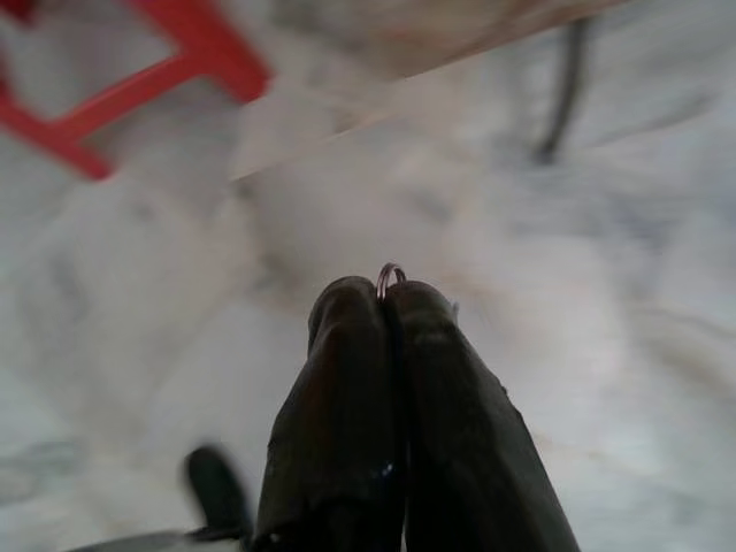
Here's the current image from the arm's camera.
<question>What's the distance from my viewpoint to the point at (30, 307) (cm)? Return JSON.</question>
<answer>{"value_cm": 76.8}</answer>
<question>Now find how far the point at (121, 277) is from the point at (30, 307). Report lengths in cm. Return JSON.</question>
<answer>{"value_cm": 17.0}</answer>
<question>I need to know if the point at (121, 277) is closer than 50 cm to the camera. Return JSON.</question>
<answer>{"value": false}</answer>
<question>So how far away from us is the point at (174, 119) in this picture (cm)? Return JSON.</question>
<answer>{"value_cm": 77.3}</answer>
